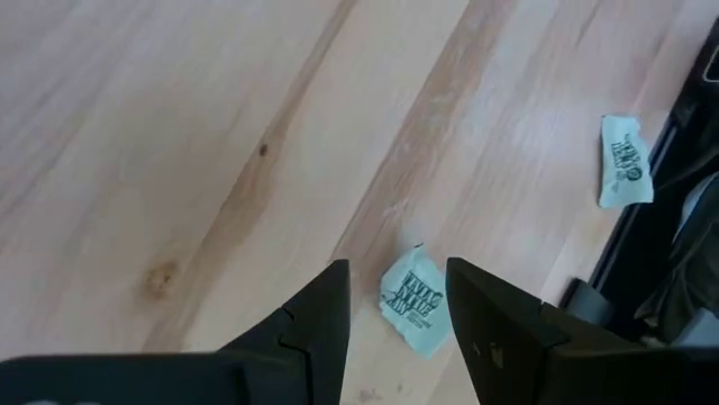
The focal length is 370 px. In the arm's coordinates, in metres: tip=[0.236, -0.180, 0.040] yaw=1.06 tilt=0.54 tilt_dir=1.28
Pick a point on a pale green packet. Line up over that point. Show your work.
Pale green packet: pixel (413, 299)
Spot straight below the gripper: (328, 229)
Offset right in the image: about 0.039 m
Offset up in the image: about -0.040 m
Image right, in the arm's axes = (cos(yaw), sin(yaw)) = (cos(1.06), sin(1.06)) = (0.489, 0.872)
Image up, in the arm's axes = (-sin(yaw), cos(yaw)) = (-0.872, 0.489)
Move = offset right * image right + offset up * image up = 0.039 * (0.489, 0.872) + (-0.040) * (-0.872, 0.489) = (0.054, 0.014) m
Target = tip + move = (0.236, -0.180) + (0.054, 0.014) = (0.290, -0.166) m
Length of the move = sqrt(0.054^2 + 0.014^2) = 0.056 m
Lined up already (within 0.02 m)? 0.056 >= 0.02, so no
